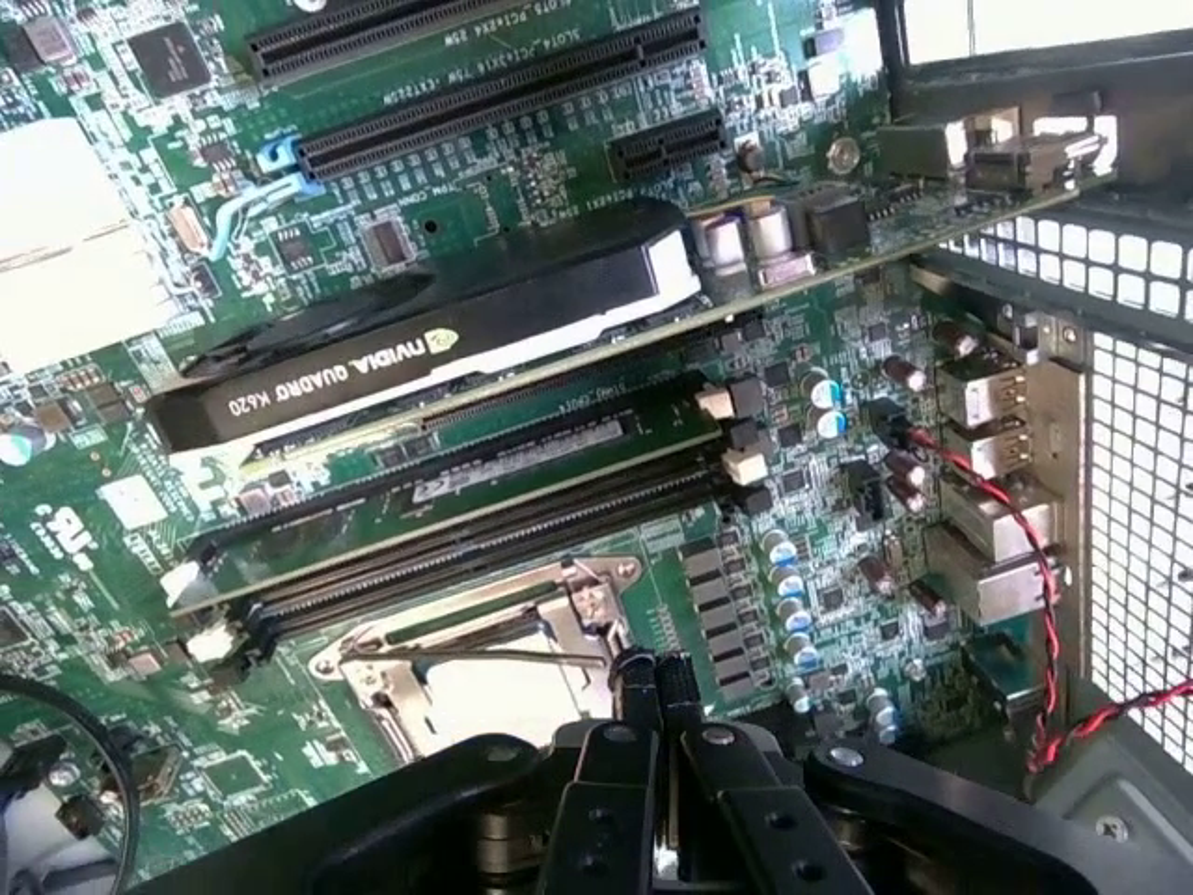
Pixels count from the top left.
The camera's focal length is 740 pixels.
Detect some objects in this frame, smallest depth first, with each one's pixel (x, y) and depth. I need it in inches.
1. black graphics card: [519, 299], 4.3 in
2. black expansion slot: [297, 49], 5.6 in
3. black expansion slot: [524, 88], 5.9 in
4. black expansion slot: [658, 150], 6.2 in
5. green motherboard: [112, 550], 7.6 in
6. black cable: [116, 761], 7.8 in
7. black expansion slot: [683, 480], 8.0 in

